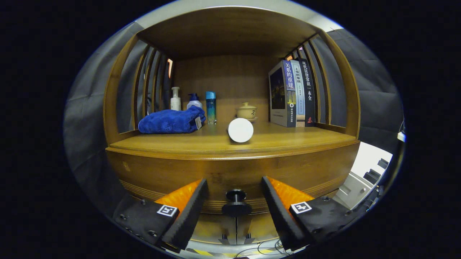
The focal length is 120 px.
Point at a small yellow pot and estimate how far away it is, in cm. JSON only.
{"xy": [247, 110], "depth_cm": 42.4}
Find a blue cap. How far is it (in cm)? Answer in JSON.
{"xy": [210, 94], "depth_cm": 43.6}
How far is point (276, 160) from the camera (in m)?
0.15
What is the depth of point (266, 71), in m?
0.47
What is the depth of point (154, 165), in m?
0.14
